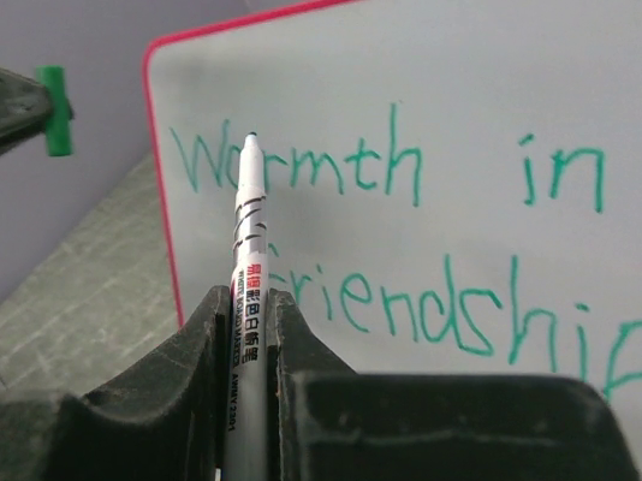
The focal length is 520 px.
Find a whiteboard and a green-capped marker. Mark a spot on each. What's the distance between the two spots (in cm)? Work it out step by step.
Whiteboard: pixel (527, 102), depth ≈ 23.1 cm
Green-capped marker: pixel (48, 72), depth ≈ 22.4 cm
Difference across the image ≈ 21.0 cm
Depth difference = 23.1 − 22.4 = 0.7 cm
Total distance = √(difference across the image² + depth difference²) = √(21.0² + 0.7²) = 21.0 cm
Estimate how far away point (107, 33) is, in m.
0.806
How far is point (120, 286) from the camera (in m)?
0.660
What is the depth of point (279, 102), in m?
0.315
